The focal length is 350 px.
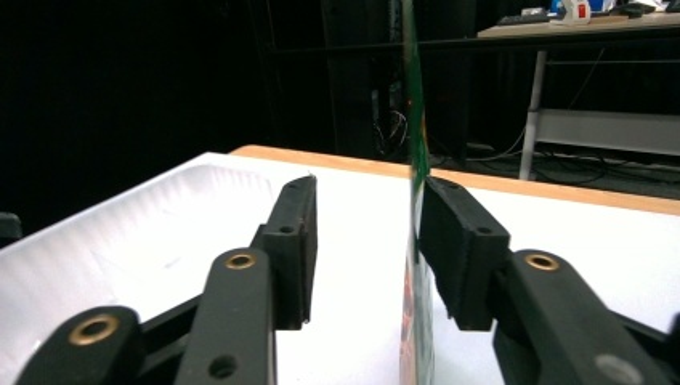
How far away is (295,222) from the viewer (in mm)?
81

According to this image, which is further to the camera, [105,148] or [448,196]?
[105,148]

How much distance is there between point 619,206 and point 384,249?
0.275 m

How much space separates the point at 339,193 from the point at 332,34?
1.252 meters

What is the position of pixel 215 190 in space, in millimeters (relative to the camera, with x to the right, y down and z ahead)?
(-143, -4, 405)

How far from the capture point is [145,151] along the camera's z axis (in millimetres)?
1212

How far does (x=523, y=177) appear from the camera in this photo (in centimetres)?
161.9

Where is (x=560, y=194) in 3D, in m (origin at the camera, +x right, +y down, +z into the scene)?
(0.271, 0.002, 0.422)

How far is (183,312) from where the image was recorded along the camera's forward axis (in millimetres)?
70

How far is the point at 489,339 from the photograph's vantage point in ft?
0.850

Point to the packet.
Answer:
[414,241]

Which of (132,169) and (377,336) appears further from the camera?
(132,169)

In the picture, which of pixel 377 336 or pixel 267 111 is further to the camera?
pixel 267 111

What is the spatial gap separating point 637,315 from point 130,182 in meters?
1.328

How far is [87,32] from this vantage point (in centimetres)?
101.7

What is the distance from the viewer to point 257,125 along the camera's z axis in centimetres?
159.1

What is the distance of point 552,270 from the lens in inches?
2.63

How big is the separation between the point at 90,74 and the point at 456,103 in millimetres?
1434
